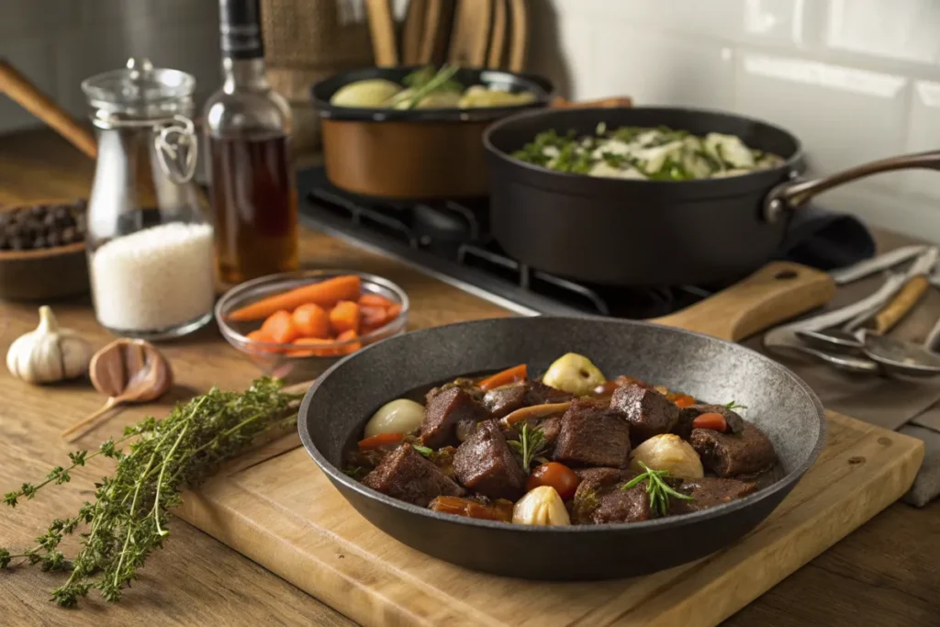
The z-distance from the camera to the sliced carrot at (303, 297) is 1152 mm.
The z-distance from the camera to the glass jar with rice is 1154 mm.
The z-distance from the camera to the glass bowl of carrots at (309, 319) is 1115 mm.
